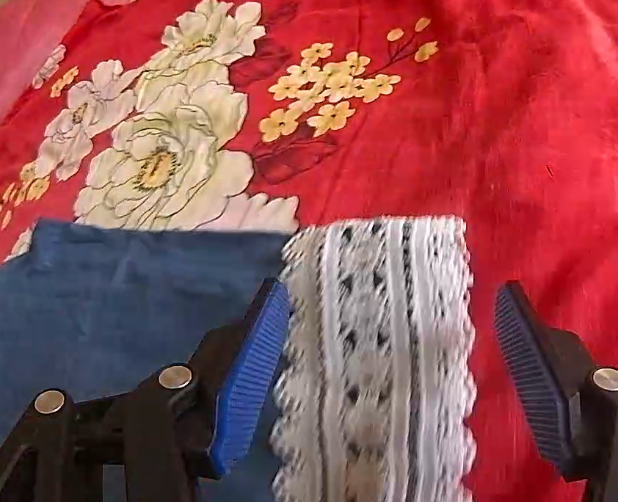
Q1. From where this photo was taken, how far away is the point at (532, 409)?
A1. 82 mm

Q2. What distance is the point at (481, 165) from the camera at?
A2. 173 mm

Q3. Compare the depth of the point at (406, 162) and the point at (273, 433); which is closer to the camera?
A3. the point at (273, 433)

